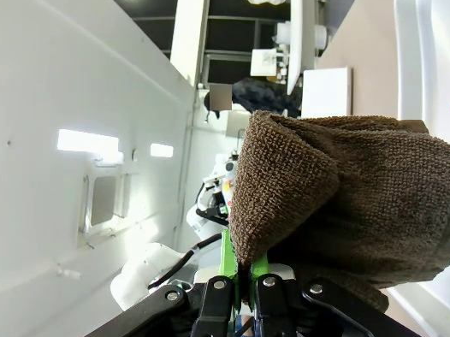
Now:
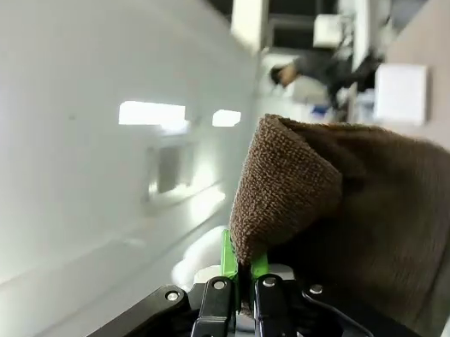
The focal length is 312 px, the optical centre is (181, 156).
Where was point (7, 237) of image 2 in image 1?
out of view
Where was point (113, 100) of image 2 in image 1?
[50, 126]
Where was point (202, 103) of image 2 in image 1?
[137, 135]
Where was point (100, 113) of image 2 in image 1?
[37, 138]
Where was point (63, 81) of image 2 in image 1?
[3, 103]
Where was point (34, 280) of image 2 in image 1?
out of view
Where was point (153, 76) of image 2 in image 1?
[90, 105]
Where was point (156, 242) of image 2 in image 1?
[92, 273]
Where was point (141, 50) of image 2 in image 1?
[80, 78]
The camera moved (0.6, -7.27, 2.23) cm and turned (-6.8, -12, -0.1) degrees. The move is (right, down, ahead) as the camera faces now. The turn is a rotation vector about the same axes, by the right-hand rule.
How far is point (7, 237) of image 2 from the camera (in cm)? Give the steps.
In image 1: out of view, so can't triangulate
Depth ≈ 163.7 cm
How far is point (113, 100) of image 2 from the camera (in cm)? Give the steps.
In image 1: (50, 126)
Lens distortion: too large to triangulate
Depth ≈ 238.5 cm
